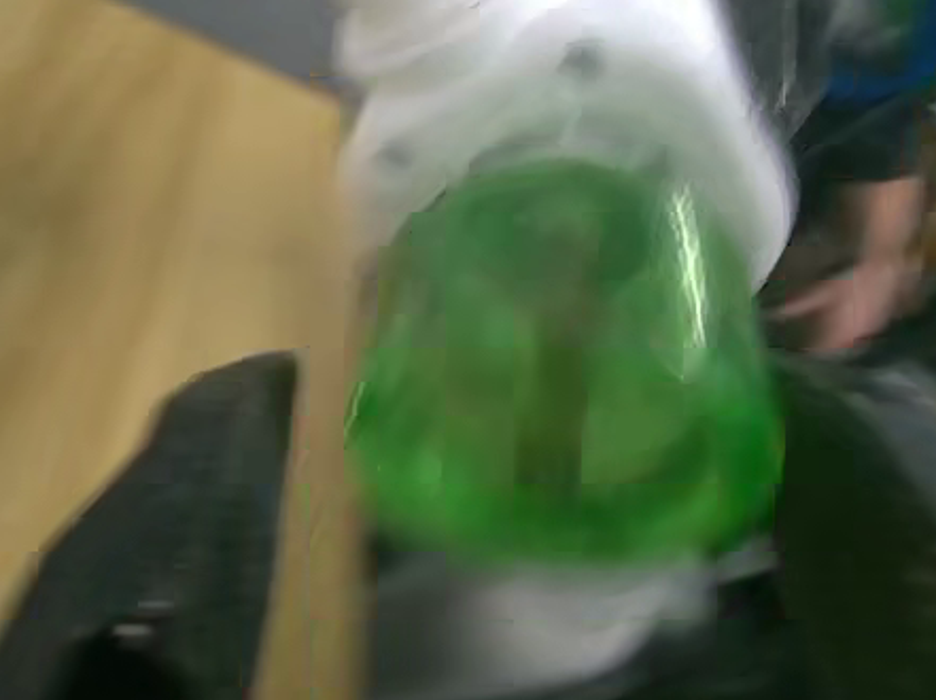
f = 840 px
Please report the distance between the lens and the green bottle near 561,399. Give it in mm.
Roughly 77 millimetres.
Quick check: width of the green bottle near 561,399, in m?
I'd estimate 0.039 metres.
